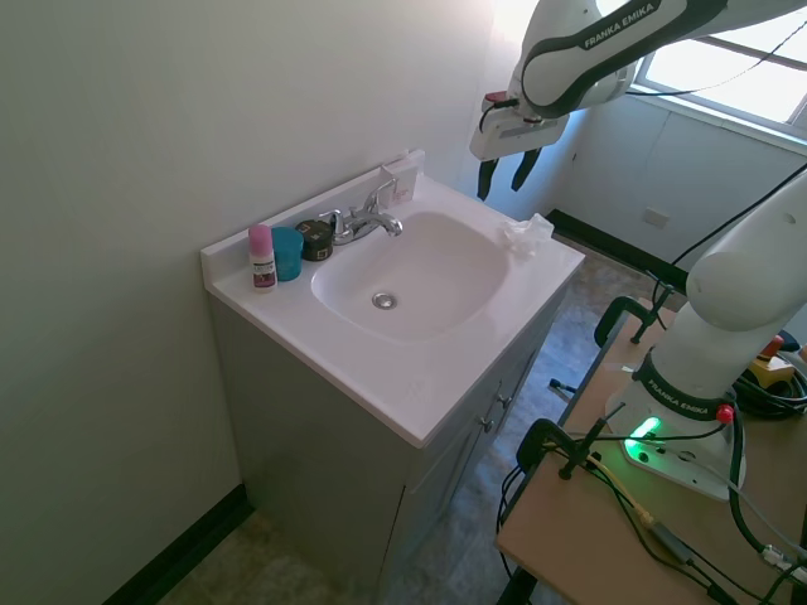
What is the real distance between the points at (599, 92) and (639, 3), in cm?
12.8
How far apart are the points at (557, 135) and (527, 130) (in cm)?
8.6
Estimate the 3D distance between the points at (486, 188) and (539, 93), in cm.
25.9
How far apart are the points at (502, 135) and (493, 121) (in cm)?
3.8
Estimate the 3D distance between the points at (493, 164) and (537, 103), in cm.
20.0
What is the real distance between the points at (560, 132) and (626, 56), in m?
0.318
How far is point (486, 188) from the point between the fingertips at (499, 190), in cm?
5.8
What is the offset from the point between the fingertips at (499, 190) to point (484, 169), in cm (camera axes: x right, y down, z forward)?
-4.0, -2.3, -6.9
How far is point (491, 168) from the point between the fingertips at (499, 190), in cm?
9.2
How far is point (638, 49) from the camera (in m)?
0.569
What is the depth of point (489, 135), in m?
0.799
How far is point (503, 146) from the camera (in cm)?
83.7
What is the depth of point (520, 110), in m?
0.798
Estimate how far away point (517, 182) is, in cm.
96.3
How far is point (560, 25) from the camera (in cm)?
70.1
